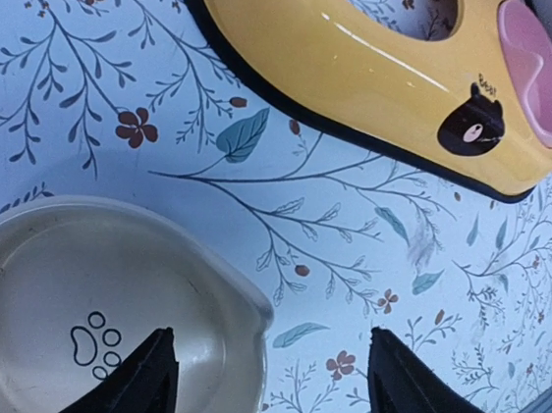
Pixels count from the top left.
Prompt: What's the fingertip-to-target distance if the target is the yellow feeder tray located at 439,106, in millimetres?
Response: Approximately 142 millimetres

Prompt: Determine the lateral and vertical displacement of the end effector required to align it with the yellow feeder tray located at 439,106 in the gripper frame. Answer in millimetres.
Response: Right 88 millimetres; up 53 millimetres

